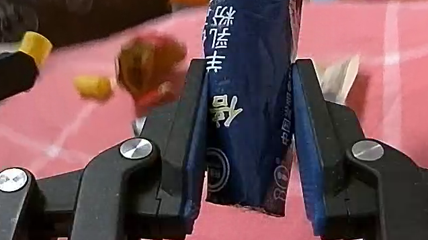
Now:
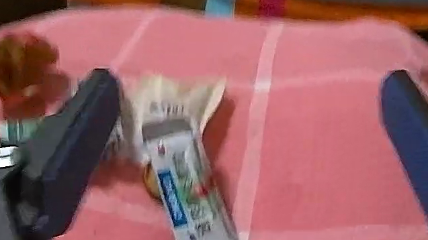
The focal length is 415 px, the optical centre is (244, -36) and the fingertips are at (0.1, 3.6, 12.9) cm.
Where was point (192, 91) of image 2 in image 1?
[328, 69]
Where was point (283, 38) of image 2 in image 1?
[402, 13]
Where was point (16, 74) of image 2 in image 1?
[145, 75]
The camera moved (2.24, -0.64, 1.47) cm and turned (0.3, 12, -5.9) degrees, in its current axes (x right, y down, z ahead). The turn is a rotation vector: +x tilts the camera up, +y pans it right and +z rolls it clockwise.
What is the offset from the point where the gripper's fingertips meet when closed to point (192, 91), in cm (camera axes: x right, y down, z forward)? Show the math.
Same point in image 1: (328, 69)
Lens distortion: too large to triangulate
Depth by eye: about 22.8 cm
Right of the camera: about -3.0 cm
Down from the camera: about 7.3 cm
Offset = (right, down, depth) - fingertips = (-3.0, 7.3, 22.8) - (0.1, 3.6, 12.9) = (-3.1, 3.7, 9.9) cm
Between the fingers? no
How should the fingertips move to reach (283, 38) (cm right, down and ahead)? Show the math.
Same point in image 1: (402, 13)
Lens distortion: too large to triangulate
Depth by eye: about 29.7 cm
Right of the camera = (x - centre x) * depth / focal length = (283 - 244) * 29.7 / 415 = 2.8 cm
Down from the camera = (y - centre y) * depth / focal length = (38 - (-36)) * 29.7 / 415 = 5.3 cm
Offset = (right, down, depth) - fingertips = (2.8, 5.3, 29.7) - (0.1, 3.6, 12.9) = (2.7, 1.7, 16.8) cm
Between the fingers? no
